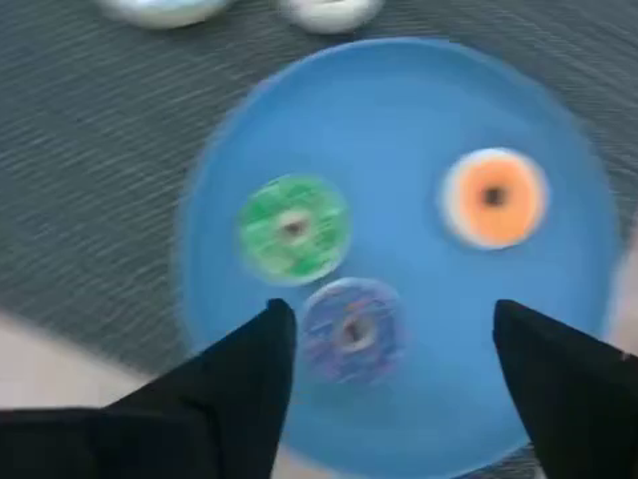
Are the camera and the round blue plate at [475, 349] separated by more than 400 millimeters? no
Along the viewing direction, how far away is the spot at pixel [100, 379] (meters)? 0.217
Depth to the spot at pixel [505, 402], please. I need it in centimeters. 19.8
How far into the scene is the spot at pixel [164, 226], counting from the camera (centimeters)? 22.0
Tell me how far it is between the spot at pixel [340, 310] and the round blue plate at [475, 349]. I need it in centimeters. 7.1
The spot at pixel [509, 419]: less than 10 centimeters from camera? no
